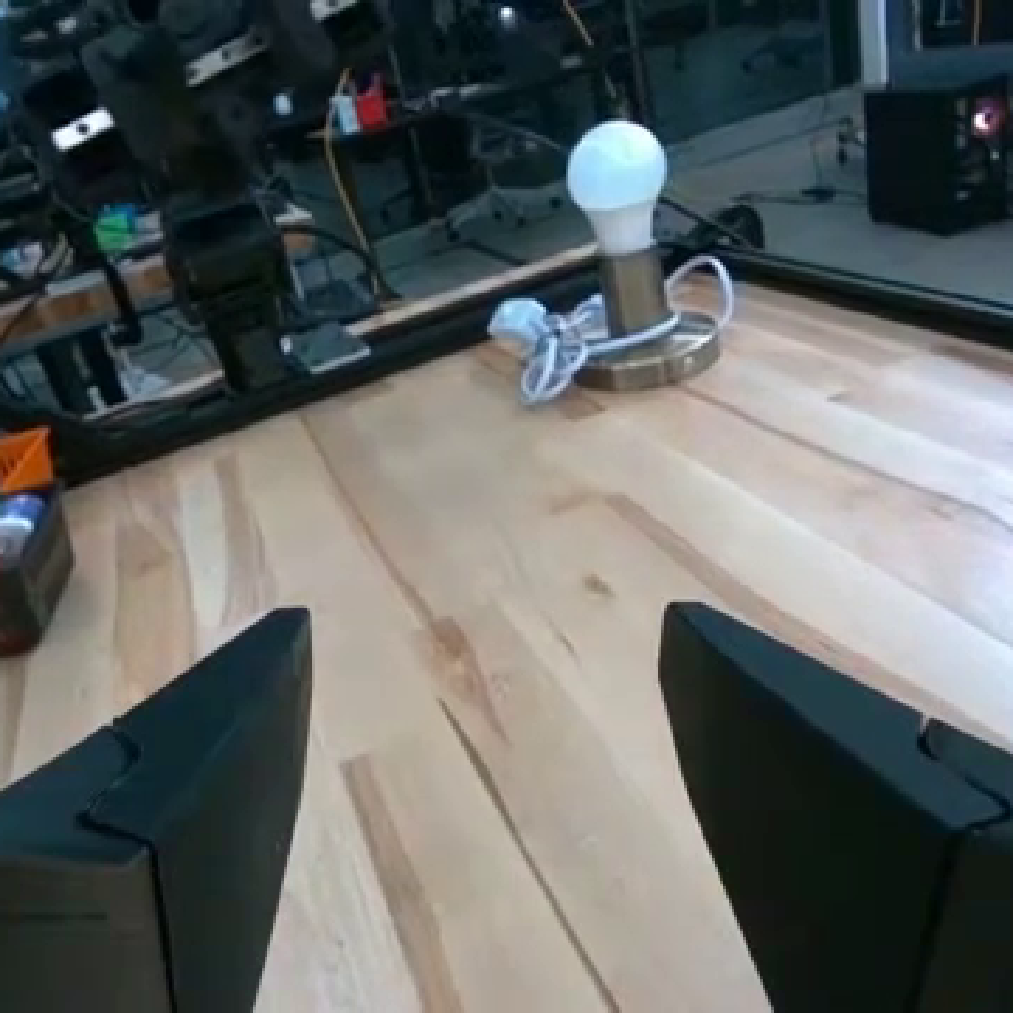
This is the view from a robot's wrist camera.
Question: Is the left half of the image free of the part of the orange tray at (9, 465)?
Answer: No

Question: Of the right or left border of the picture, which does the orange tray at (9, 465) sit nearer to?
Answer: Left

